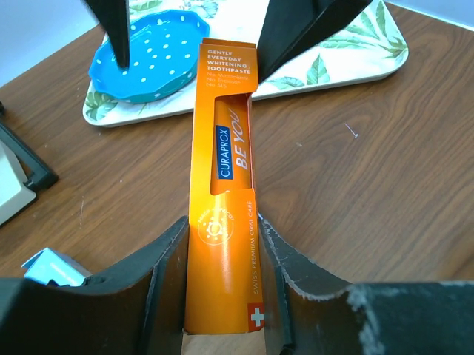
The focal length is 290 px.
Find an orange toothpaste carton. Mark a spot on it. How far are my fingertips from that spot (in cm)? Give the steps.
Where the fingertips would meet: pixel (225, 227), depth ≈ 14.8 cm
Orange toothpaste carton: pixel (226, 177), depth ≈ 14.3 cm
Ahead = object depth - fingertip depth = 14.3 - 14.8 = -0.5 cm
Right of the fingertips ≈ 0.1 cm
Down from the fingertips ≈ -2.5 cm
Straight-line distance = sqrt(ahead^2 + right^2 + down^2) = sqrt((-0.5)^2 + 0.1^2 + (-2.5)^2) = 2.6 cm
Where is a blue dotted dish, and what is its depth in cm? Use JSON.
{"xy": [152, 52], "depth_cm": 45.3}
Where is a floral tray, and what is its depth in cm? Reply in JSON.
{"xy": [348, 52], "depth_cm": 38.8}
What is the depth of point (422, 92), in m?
0.340
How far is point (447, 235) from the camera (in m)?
0.259
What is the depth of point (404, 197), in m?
0.284
